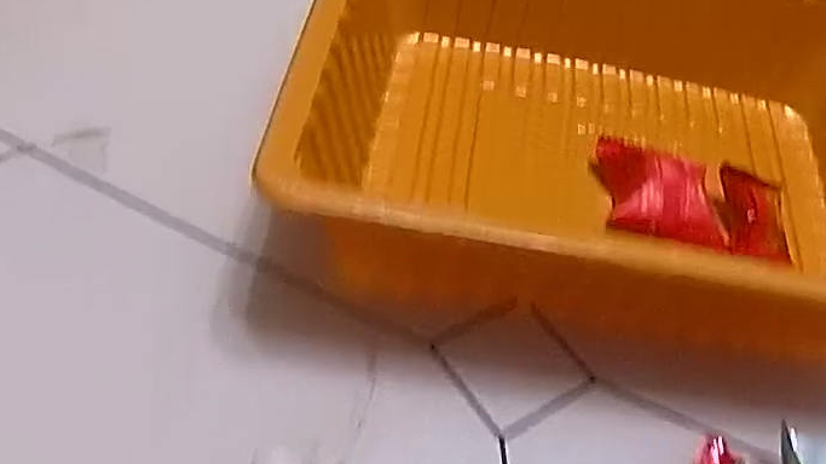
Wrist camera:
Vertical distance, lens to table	27.5 cm
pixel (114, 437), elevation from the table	0.0 cm
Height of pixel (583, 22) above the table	2.4 cm
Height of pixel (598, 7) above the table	3.3 cm
